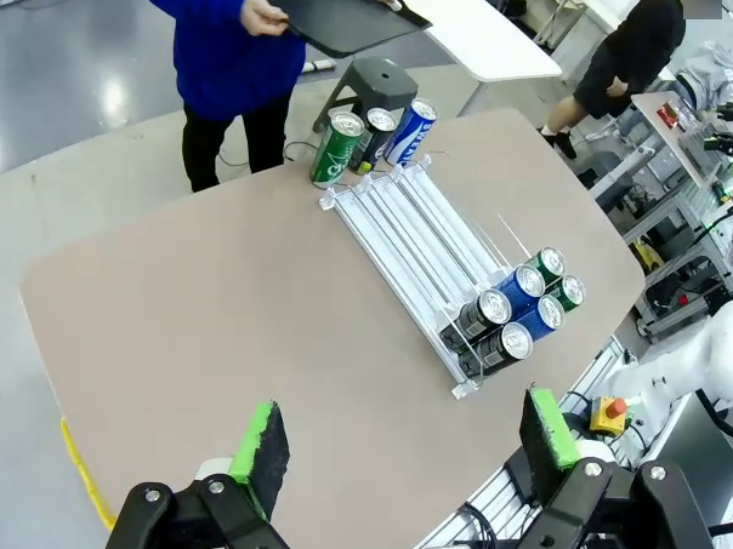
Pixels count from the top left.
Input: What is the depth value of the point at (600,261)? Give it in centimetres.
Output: Approximately 92.6 cm.
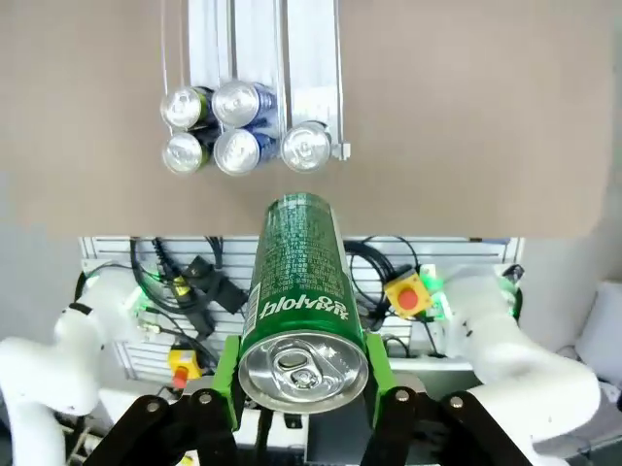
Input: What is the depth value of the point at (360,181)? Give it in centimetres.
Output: Approximately 51.5 cm.
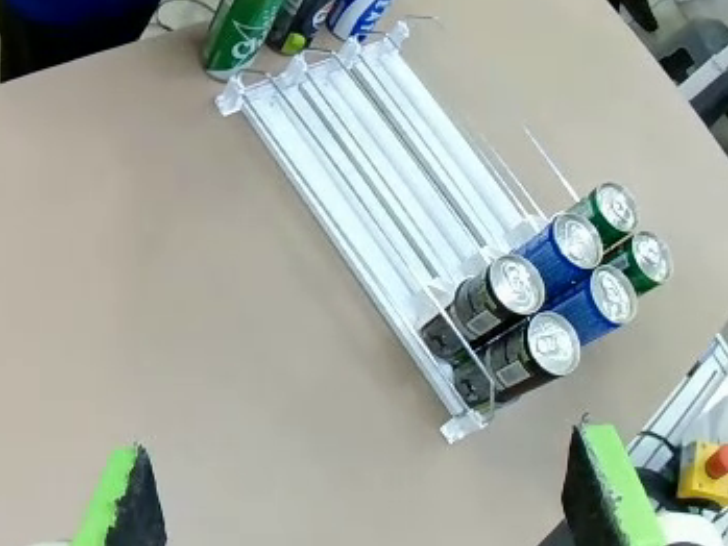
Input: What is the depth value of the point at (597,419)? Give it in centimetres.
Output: Approximately 73.6 cm.
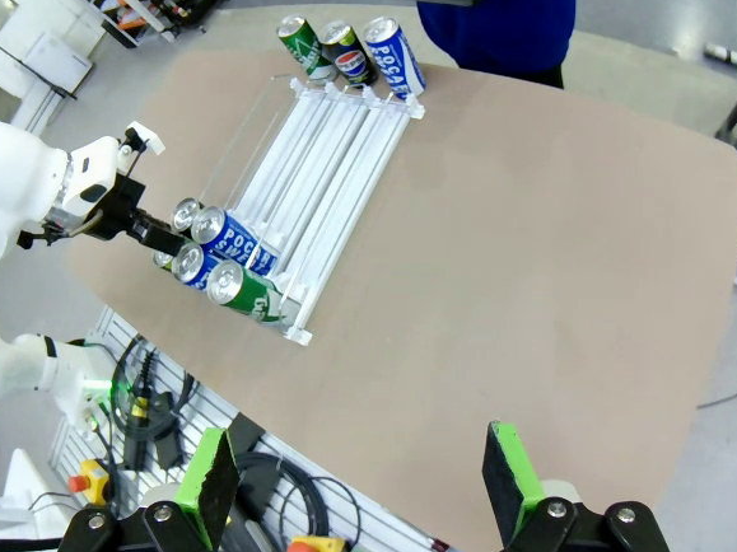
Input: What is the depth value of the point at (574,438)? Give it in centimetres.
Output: Approximately 44.7 cm.
